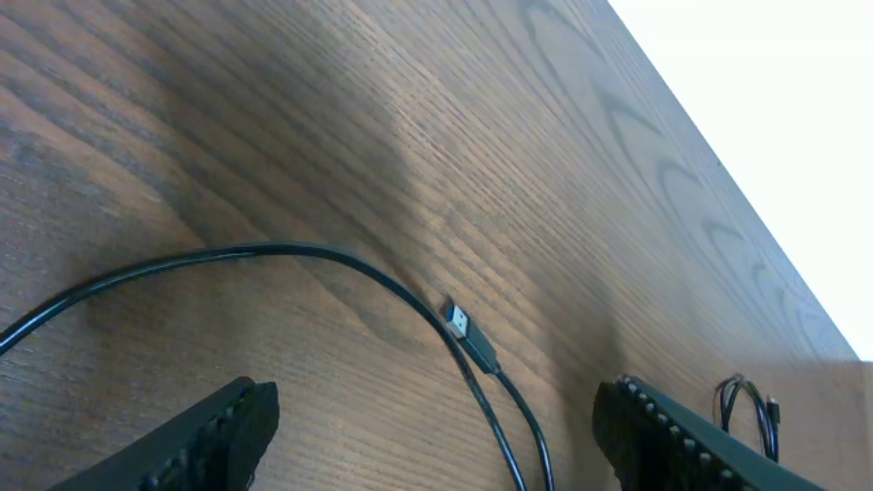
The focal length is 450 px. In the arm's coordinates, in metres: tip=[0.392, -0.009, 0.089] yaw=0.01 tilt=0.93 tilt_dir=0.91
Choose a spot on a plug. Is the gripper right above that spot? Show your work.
Plug: pixel (461, 325)
Spot straight below the gripper: (273, 376)
Error right in the picture ≈ 0.087 m
Error up in the picture ≈ 0.022 m
Picture right, in the arm's axes = (cos(yaw), sin(yaw)) = (cos(0.01), sin(0.01)) = (1.000, 0.010)
Picture up, in the arm's axes = (-sin(yaw), cos(yaw)) = (-0.010, 1.000)
Move = error right × picture right + error up × picture up = 0.087 × (1.000, 0.010) + 0.022 × (-0.010, 1.000) = (0.087, 0.023) m
New position = tip + move = (0.392, -0.009) + (0.087, 0.023) = (0.479, 0.014) m
Length of the move = √(0.087² + 0.023²) = 0.090 m
Lined up (within 0.02 m)? 0.090 ≥ 0.02, so no
